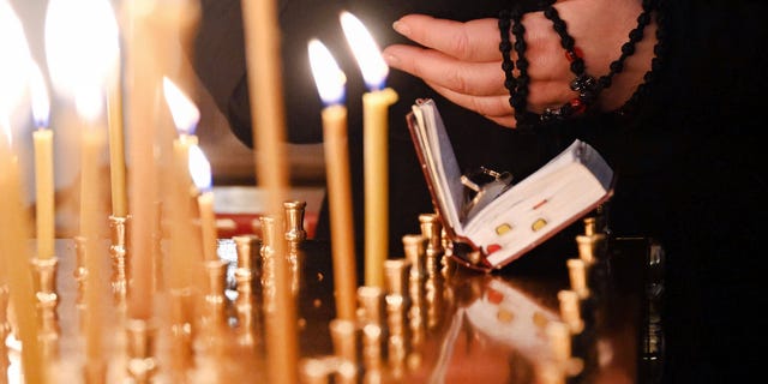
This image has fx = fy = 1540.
distance from the tall white candle seen at (x=337, y=177) to the gold candle holder seen at (x=396, y=312) is roughly 178 millimetres
From the viewpoint of this photo, the lit candle seen at (x=93, y=211) is 616 millimetres away.
Between the gold candle holder seen at (x=396, y=312) and the tall white candle seen at (x=337, y=177), the lens is nearest to the tall white candle.
The candle stand seen at (x=47, y=303) is at a depth of 779 millimetres.
Straight-line distance, the candle stand seen at (x=47, y=303) to the surface at (x=750, y=45): 494 millimetres.
